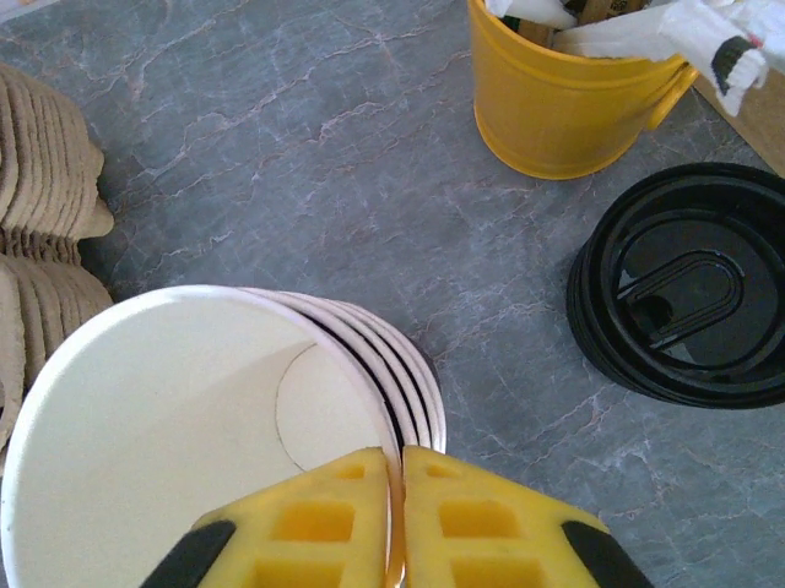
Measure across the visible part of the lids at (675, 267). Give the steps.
Physical size ≈ 8.7 cm
Opposite edges: (675, 167), (675, 402)
Size in the image = 402 - 167 = 235 px
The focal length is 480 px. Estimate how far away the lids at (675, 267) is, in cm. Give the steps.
Distance from the camera = focal length × physical size / size in the image = 480 × 8.7 / 235 = 17.8 cm
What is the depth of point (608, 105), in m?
0.177
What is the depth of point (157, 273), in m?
0.301
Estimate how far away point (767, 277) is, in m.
0.182
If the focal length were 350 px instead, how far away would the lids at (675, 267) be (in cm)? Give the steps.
Distance from the camera = focal length × physical size / size in the image = 350 × 8.7 / 235 = 13.0 cm
